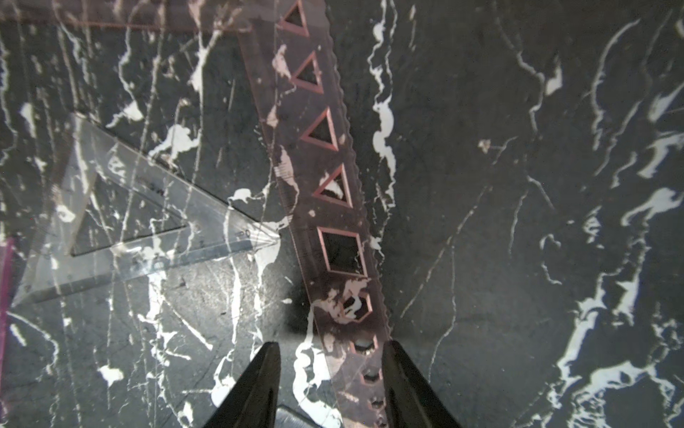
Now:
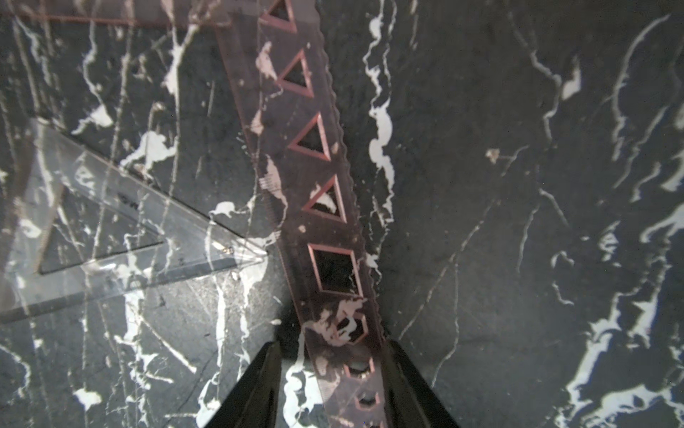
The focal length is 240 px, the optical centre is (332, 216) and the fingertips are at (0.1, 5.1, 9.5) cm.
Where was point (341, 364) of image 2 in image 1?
[347, 341]
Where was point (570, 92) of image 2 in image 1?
[552, 88]
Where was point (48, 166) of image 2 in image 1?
[84, 156]
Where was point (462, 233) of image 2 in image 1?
[457, 217]
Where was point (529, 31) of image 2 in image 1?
[515, 34]
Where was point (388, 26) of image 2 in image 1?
[390, 30]
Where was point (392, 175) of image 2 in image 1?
[393, 164]
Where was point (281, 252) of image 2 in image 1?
[293, 234]
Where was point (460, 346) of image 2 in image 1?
[457, 323]
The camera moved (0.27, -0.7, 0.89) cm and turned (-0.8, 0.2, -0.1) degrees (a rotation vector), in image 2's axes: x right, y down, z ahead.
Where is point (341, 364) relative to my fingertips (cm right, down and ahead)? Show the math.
Match in image 1: (347, 341)
Lens distortion: small
Without the rotation = (347, 341) rotated by (0.8, -0.2, 0.1) degrees = (346, 337)
Shift in y = 337 - 364 = -27 px
Pixels from centre = 337 - 216 = 121 px
Depth = (focal length * move down - pixels from centre * move ahead) / shift = (240 * (-0.7) - 121 * 0.89) / (-27) = (-168 - 107.69) / (-27) = -275.69 / (-27) = 10.2 cm
Right of the camera ~ 0.4 cm
Down from the camera ~ 5.9 cm
From the fingertips = (right, down, depth) - fingertips = (0.4, 5.9, 10.2) - (0.1, 5.1, 9.5) = (0.3, 0.8, 0.7) cm
Between the fingers? maybe
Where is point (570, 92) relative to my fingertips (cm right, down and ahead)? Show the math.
Match in image 1: (552, 88)
Lens distortion: small, but non-square pixels can throw off triangulation
Depth by eye ~ 8.0 cm
Right of the camera ~ 8.0 cm
Down from the camera ~ -3.9 cm
From the fingertips = (right, down, depth) - fingertips = (8.0, -3.9, 8.0) - (0.1, 5.1, 9.5) = (7.9, -9.0, -1.5) cm
Between the fingers? no
